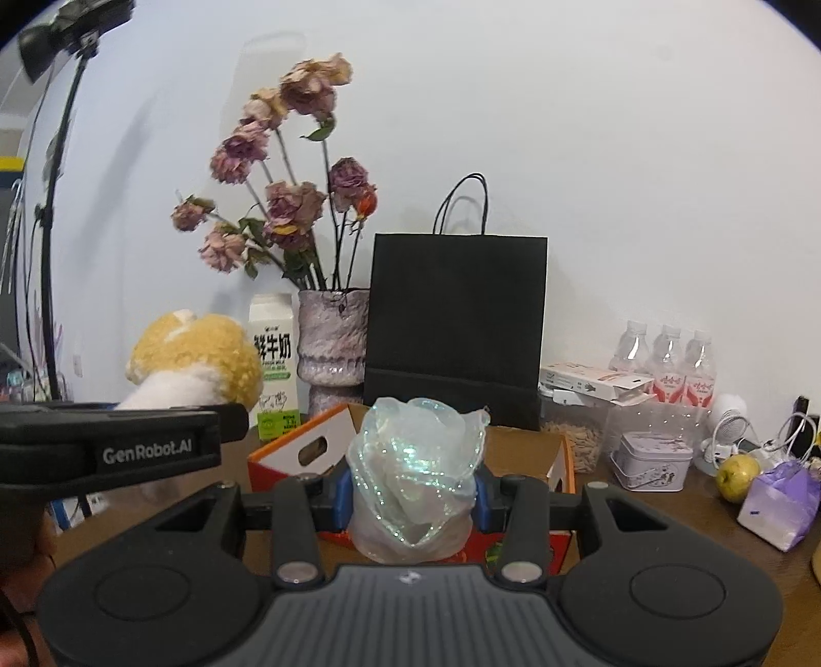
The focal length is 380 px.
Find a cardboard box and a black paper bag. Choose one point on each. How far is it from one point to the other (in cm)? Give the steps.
Cardboard box: at (314, 448), depth: about 48.3 cm
Black paper bag: at (457, 307), depth: about 50.8 cm
Difference across the image: about 26.6 cm
Depth difference = 50.8 - 48.3 = 2.5 cm
Straight-line distance = sqrt(difference across the image^2 + depth difference^2) = sqrt(26.6^2 + 2.5^2) = 26.7 cm
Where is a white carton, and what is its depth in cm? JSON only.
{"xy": [275, 415], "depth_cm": 58.4}
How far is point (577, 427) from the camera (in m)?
0.503
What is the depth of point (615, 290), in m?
0.533
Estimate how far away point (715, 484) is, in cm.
43.3
